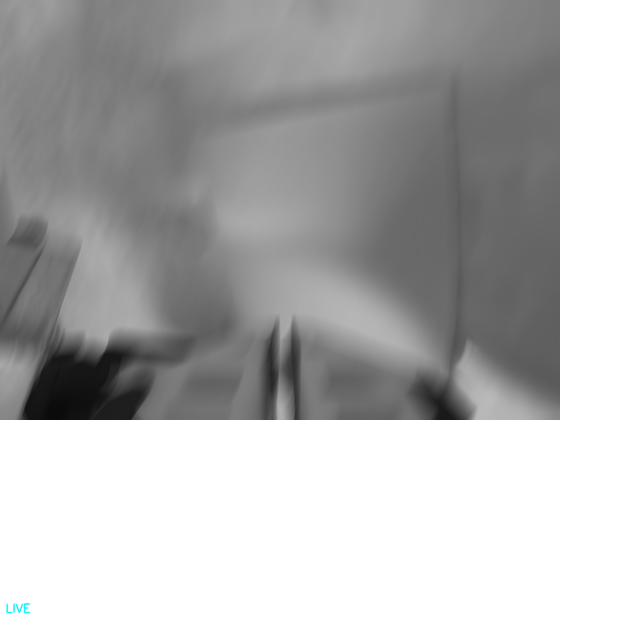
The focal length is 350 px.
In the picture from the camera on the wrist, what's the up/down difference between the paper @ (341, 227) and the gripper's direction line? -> 20 mm up.
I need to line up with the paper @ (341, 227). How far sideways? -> 19 mm right.
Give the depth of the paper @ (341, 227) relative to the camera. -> Approx. 111 mm.
